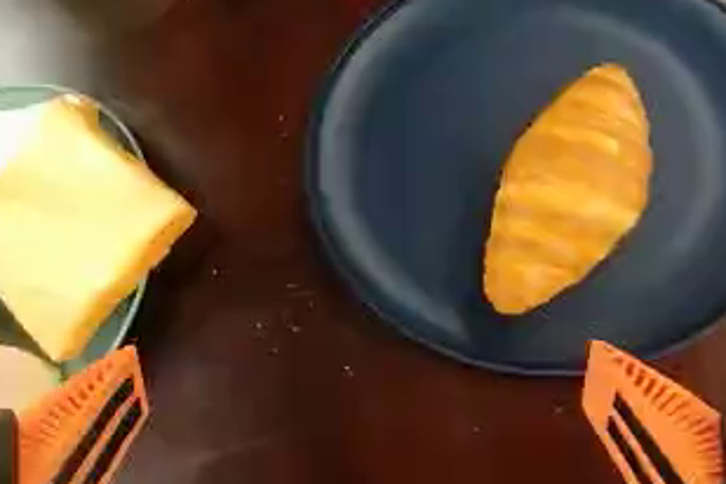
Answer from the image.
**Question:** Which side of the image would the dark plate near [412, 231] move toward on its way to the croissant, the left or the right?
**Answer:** right

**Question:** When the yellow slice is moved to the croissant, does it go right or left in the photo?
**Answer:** right

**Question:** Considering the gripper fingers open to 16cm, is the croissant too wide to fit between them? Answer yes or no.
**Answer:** No.

